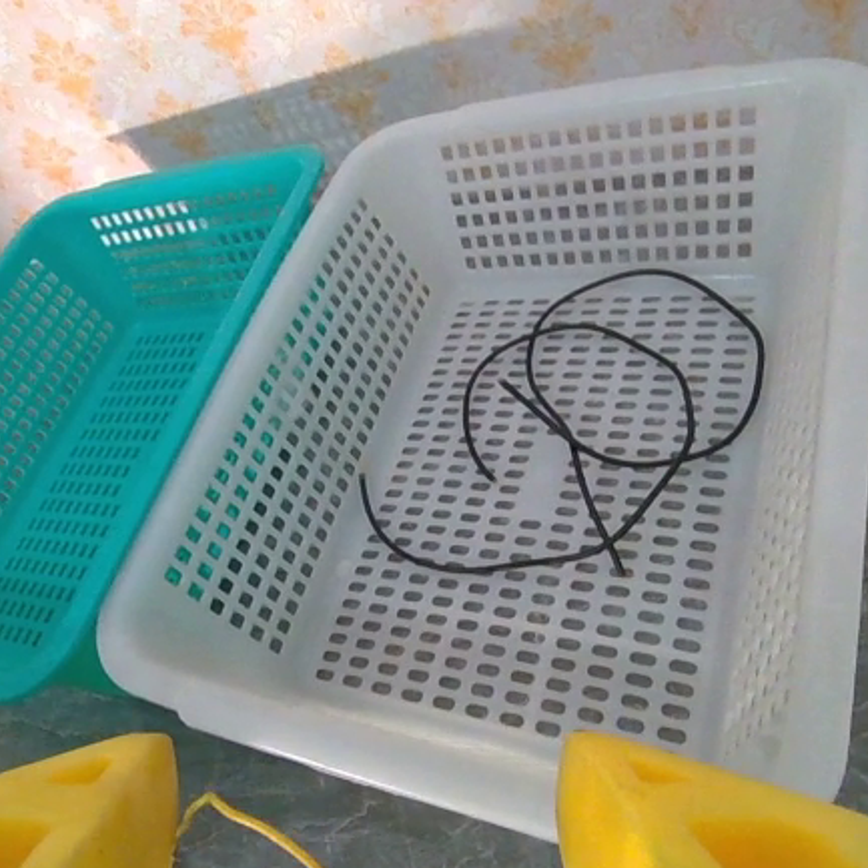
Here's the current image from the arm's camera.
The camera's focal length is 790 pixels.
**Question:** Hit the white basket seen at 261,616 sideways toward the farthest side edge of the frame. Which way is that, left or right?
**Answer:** right

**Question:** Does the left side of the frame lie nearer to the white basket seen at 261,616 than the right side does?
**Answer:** yes

